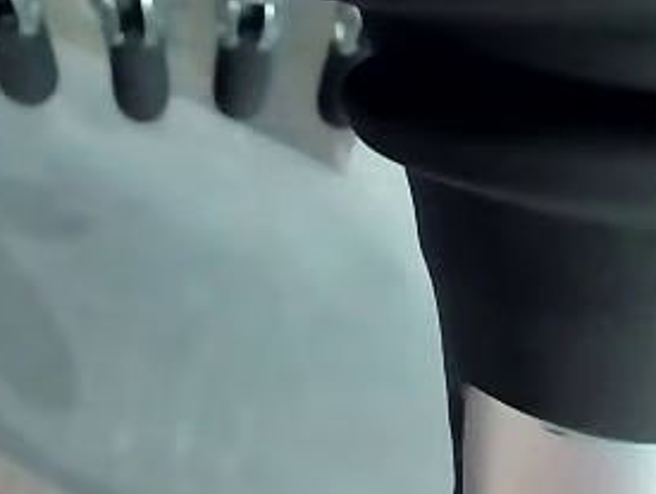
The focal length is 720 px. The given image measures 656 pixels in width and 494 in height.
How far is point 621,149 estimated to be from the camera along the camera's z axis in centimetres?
5.7

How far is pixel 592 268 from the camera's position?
63 millimetres

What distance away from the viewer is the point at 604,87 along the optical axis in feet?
0.190

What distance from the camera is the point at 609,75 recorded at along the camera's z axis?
0.058m

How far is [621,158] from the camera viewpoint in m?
0.057

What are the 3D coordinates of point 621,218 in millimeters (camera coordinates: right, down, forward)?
(22, -2, 60)

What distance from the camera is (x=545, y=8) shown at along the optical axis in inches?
2.14

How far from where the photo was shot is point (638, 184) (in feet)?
0.190

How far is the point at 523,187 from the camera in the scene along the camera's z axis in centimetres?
5.9

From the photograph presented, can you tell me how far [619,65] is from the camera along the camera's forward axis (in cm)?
5.7
